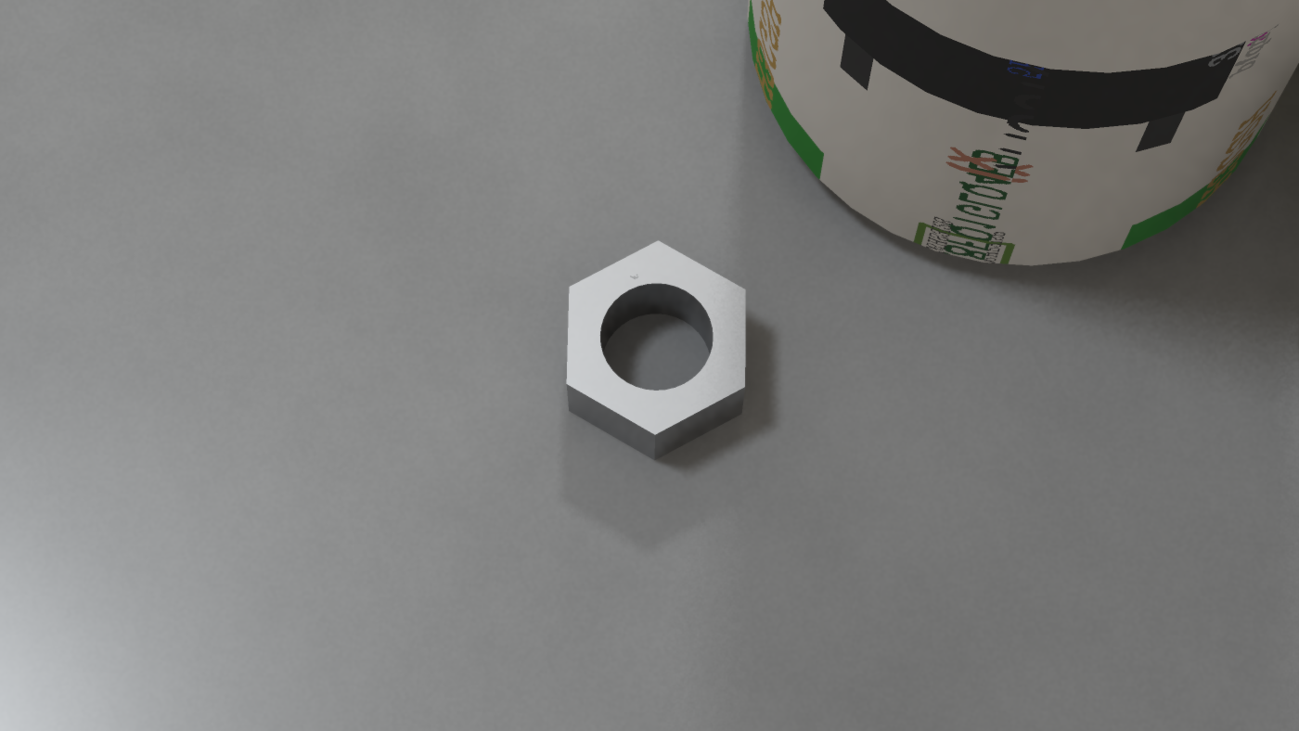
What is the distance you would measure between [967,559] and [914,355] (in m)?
0.03

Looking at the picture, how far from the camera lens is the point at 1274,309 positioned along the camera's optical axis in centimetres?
40.8

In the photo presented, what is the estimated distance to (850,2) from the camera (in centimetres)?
34.9

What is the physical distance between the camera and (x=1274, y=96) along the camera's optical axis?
0.38m

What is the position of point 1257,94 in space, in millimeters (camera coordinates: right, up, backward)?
(82, 37, -366)

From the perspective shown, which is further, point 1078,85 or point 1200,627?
point 1200,627

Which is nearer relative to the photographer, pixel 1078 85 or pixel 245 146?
pixel 1078 85

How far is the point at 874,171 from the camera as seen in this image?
38.9 cm

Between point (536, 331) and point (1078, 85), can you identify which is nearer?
point (1078, 85)

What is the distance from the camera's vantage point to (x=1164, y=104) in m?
0.35

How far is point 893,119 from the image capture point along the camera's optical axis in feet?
1.21

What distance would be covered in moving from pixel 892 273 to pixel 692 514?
0.05m

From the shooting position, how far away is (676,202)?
1.354 feet

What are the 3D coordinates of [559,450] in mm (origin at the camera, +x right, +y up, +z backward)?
(-13, -13, -401)

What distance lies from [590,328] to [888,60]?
65mm

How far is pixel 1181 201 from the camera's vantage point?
395 mm

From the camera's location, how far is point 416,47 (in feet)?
1.38

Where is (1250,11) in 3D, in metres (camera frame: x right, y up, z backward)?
(0.073, 0.043, -0.328)

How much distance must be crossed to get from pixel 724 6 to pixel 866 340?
5.9 cm

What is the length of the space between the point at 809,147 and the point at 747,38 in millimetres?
28
